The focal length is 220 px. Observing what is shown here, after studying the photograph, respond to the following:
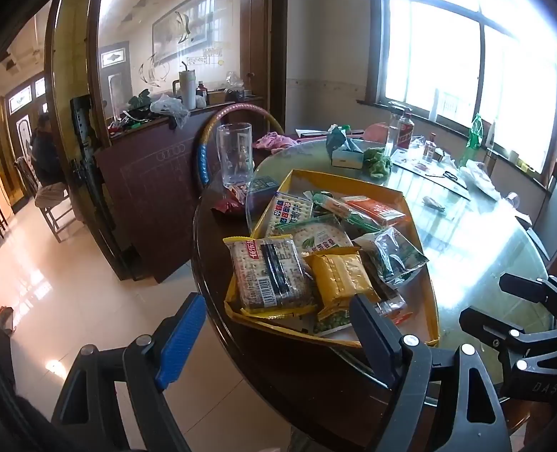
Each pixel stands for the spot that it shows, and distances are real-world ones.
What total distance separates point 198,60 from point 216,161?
28.84 inches

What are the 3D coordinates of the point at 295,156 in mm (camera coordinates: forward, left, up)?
(612, -48, 199)

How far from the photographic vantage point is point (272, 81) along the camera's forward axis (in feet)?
5.331

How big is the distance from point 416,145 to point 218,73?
4.370 feet

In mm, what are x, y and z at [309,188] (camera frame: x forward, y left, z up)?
(428, -60, 74)

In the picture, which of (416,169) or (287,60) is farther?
(287,60)

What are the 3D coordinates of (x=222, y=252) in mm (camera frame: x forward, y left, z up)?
(344, 89, -43)

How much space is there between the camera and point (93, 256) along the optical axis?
4.189ft

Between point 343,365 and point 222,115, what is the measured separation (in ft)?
4.668

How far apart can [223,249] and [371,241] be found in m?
0.226

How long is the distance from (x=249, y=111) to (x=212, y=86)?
34.4 cm

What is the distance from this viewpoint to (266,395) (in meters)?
0.189

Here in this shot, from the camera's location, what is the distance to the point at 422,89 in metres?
1.260

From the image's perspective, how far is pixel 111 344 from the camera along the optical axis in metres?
0.802

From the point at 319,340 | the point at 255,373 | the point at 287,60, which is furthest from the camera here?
the point at 287,60

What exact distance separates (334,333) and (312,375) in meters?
0.057

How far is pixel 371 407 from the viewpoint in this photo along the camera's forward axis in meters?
0.163

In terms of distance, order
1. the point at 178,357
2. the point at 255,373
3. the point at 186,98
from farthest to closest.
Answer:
the point at 186,98 → the point at 255,373 → the point at 178,357

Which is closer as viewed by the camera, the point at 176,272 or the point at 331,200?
the point at 331,200

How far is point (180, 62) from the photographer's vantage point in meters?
0.987

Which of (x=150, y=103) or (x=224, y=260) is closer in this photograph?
(x=224, y=260)

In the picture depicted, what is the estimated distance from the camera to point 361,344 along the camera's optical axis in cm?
8.5

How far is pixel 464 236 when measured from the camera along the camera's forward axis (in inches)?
14.75
